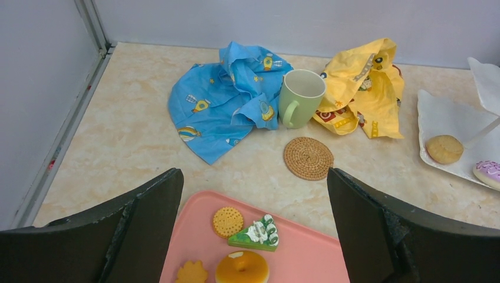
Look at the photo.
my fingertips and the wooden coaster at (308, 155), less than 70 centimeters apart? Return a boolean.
True
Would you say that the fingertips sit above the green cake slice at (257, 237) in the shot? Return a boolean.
True.
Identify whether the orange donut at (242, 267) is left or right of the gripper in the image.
It's left for the orange donut at (242, 267).
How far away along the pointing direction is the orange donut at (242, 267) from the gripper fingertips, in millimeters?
I'd say 6 millimeters.
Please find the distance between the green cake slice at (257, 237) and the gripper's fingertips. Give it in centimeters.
Around 23.8 centimeters to the green cake slice at (257, 237).
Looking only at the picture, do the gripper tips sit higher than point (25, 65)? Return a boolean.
False.
